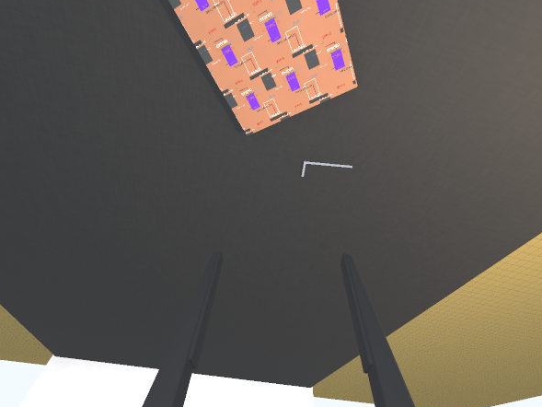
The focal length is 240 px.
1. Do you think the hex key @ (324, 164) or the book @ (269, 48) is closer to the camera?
the book
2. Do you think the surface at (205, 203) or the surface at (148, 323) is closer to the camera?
the surface at (205, 203)
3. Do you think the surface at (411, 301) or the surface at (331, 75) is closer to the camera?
the surface at (331, 75)
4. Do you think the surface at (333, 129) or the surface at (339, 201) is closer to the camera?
the surface at (333, 129)
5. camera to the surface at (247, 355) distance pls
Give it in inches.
35.7 inches
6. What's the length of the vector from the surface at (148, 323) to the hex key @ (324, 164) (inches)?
29.6 inches
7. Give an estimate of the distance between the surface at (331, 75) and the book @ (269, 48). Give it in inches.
2.9 inches
